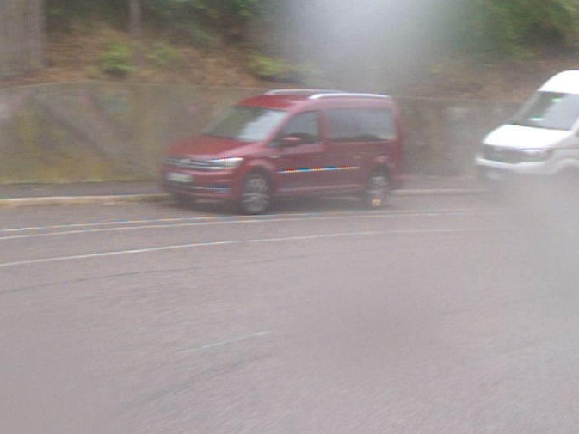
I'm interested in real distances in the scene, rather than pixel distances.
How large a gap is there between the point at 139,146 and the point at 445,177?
7681 mm

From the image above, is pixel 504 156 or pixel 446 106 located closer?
pixel 504 156

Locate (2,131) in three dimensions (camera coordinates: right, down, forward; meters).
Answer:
(-4.86, -1.38, 23.41)

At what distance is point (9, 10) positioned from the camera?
78.9 feet

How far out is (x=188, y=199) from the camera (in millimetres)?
22836

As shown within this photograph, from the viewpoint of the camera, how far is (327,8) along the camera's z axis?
1178 inches

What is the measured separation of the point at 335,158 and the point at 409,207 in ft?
7.51

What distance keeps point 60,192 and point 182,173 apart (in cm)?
200

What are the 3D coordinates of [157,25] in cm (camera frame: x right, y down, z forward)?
(-266, -366, 2768)

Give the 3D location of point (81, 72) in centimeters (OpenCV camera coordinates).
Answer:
(-382, -253, 2532)

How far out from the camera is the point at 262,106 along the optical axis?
74.6ft

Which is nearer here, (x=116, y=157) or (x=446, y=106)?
(x=116, y=157)

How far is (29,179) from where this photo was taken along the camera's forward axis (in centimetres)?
2368

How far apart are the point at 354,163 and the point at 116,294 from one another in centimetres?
1079

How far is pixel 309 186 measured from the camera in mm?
22557

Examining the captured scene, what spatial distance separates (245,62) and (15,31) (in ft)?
18.7

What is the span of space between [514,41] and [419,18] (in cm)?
239

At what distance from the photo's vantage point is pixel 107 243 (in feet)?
55.8

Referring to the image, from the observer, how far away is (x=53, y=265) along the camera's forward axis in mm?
14556

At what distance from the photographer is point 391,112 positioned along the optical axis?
24294 mm
